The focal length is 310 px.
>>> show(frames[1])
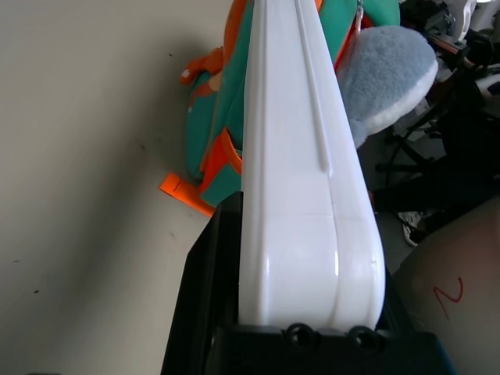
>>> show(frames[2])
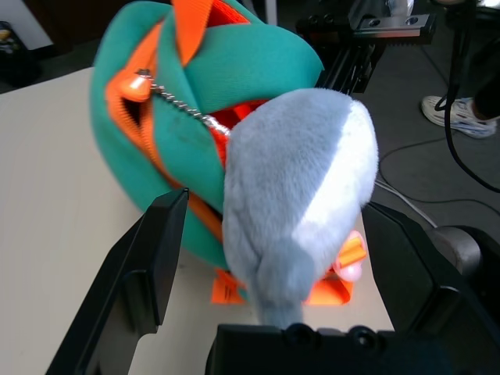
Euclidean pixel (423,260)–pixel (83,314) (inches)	3
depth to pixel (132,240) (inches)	3
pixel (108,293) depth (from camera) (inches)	3
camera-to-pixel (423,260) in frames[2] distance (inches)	3
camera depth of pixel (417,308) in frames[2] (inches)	3
